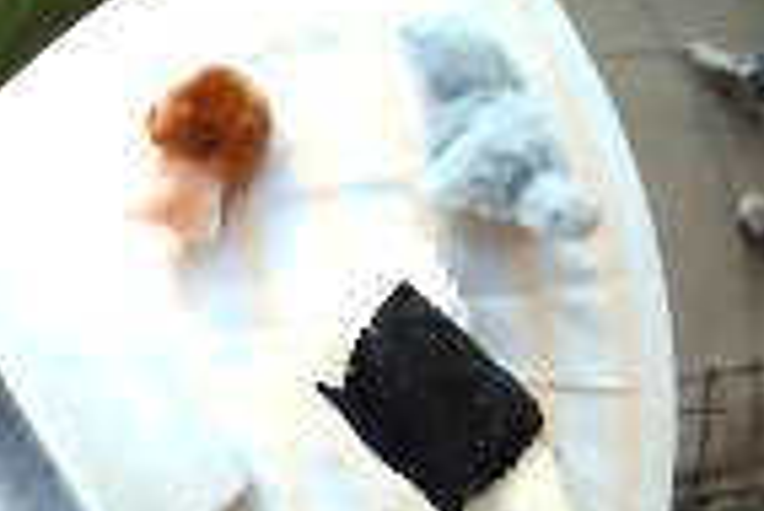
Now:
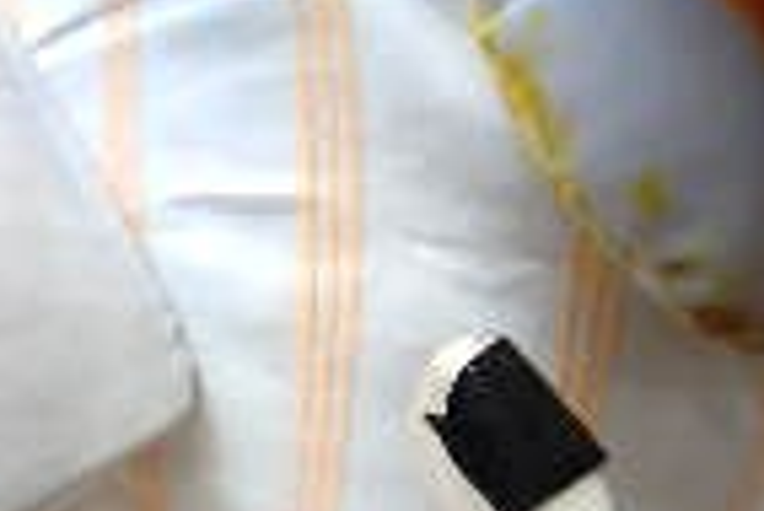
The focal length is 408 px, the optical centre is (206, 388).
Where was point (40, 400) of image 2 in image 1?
[212, 481]
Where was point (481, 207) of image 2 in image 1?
[329, 403]
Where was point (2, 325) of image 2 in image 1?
[197, 461]
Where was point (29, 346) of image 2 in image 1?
[205, 466]
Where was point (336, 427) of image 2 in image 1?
[302, 477]
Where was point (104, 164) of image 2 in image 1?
[203, 395]
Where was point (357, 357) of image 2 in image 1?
[304, 453]
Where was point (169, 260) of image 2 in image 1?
[235, 430]
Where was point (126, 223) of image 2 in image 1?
[216, 417]
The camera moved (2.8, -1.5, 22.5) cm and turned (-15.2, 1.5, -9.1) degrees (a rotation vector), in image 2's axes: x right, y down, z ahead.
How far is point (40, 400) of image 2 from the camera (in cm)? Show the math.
In image 1: (212, 481)
Lens distortion: small
With the camera's turn undone = (212, 481) rotated by (15.2, -1.5, 9.1) degrees = (195, 371)
Shift in x = 195 - 40 = 155 px
Pixels from centre = 195 - 206 = -11 px
Depth = (focal length * move right - pixels from centre * move ahead) / shift = (408 * 2.8 - (-11) * 22.5) / 155 = (1142.4 - (-247.5)) / 155 = 1389.9 / 155 = 9.0 cm
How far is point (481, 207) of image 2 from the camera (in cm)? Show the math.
In image 1: (329, 403)
Lens distortion: too large to triangulate
Depth ~ 7.4 cm
